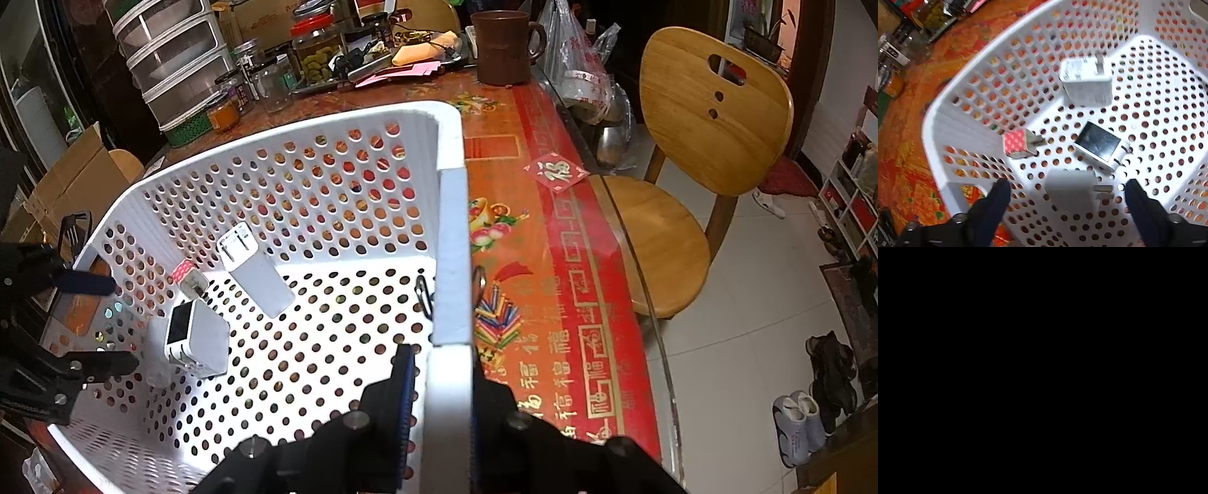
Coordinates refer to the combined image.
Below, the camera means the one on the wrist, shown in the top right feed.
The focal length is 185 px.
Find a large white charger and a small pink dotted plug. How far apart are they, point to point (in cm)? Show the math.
Large white charger: at (1086, 83), depth ≈ 17.1 cm
Small pink dotted plug: at (1017, 144), depth ≈ 19.1 cm
Offset in the image plane ≈ 9.3 cm
Depth offset = 19.1 - 17.1 = 2.0 cm
Distance = √(offset in the image plane² + depth offset²) = √(9.3² + 2.0²) = 9.5 cm
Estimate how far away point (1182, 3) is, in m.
0.149
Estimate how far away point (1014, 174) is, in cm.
20.2
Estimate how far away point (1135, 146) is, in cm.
19.4
